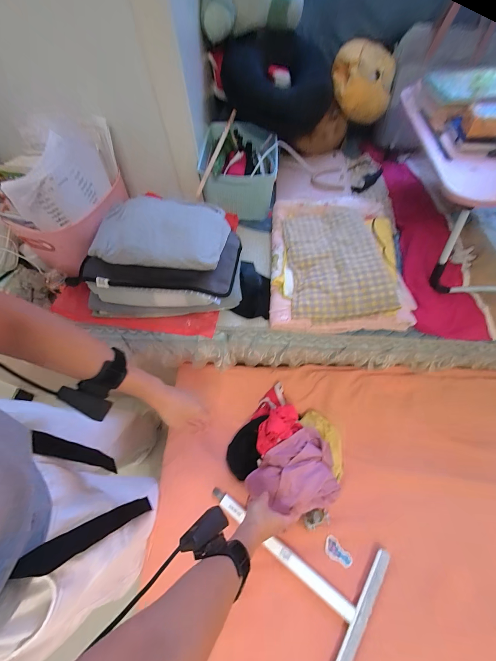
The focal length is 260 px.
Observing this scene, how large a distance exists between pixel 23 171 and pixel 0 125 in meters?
0.23

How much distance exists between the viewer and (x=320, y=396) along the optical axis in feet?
2.49

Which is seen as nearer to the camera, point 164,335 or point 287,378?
point 164,335

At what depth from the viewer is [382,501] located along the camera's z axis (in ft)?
2.06

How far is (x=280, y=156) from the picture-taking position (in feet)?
3.03

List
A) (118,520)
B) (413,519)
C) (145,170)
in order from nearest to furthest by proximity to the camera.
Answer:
(118,520), (413,519), (145,170)

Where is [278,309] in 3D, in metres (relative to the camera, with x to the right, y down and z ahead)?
(0.078, -0.053, 0.659)

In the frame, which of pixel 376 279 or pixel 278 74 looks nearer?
pixel 376 279

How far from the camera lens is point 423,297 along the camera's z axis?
68.4 centimetres

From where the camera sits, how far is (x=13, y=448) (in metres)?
0.25

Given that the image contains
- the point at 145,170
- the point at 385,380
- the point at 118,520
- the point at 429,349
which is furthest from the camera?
the point at 145,170

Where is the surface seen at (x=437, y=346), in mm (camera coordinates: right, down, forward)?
(497, 43, 682)

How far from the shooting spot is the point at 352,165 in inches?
37.20

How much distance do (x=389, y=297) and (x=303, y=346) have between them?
9.69 inches

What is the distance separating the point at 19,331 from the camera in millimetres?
292

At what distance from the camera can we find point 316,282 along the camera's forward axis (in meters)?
0.66

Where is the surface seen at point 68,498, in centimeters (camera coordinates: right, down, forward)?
(-25.4, 23.8, 36.7)

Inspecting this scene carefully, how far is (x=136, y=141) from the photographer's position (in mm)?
811

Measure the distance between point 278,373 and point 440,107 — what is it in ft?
2.71

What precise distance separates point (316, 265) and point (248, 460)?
0.53m

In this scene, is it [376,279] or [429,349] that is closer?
[376,279]

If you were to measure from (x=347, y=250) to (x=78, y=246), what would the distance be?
687mm

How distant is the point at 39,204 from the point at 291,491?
82.2cm
